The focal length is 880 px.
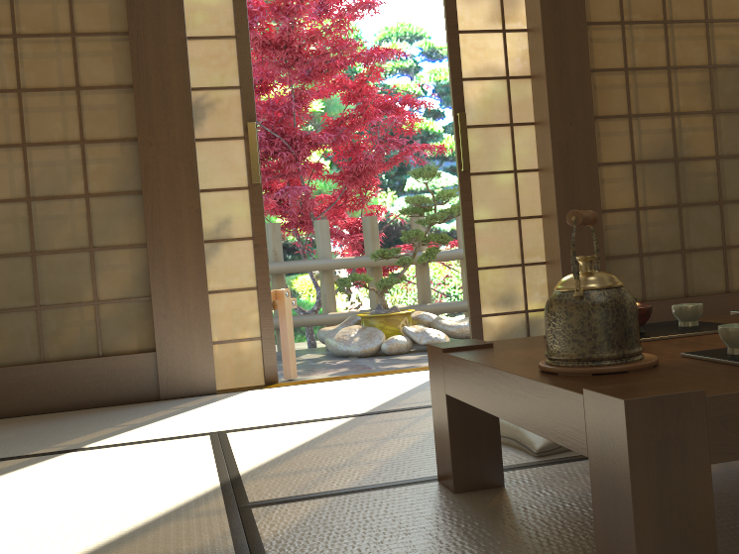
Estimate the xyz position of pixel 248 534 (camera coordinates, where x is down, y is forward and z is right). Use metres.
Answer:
(0.56, 1.92, -0.26)

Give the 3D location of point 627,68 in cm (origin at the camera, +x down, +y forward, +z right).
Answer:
(-112, 469, 138)

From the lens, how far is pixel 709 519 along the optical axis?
1273mm

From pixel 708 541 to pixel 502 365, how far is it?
59cm

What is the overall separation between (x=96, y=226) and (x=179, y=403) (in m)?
0.93

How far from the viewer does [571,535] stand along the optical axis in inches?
68.3

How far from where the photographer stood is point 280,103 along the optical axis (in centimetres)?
771

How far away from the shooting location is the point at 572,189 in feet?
14.8

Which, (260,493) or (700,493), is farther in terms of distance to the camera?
(260,493)

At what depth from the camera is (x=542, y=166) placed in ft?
15.2

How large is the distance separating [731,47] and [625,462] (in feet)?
13.9

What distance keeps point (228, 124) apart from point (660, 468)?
344 cm

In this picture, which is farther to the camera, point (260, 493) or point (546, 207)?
point (546, 207)

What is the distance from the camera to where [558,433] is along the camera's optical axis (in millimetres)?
1473

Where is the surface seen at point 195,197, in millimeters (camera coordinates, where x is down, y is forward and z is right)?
(-371, 4116, -811)

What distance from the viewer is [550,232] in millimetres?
4609

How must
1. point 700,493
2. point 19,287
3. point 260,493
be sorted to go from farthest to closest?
point 19,287
point 260,493
point 700,493

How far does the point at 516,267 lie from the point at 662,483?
346 centimetres

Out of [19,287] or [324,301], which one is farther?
[324,301]

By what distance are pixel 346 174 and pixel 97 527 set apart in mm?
5905

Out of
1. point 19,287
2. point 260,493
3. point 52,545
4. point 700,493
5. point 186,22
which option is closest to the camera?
point 700,493

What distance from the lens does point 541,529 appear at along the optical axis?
5.87ft

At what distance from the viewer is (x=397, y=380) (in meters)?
4.08
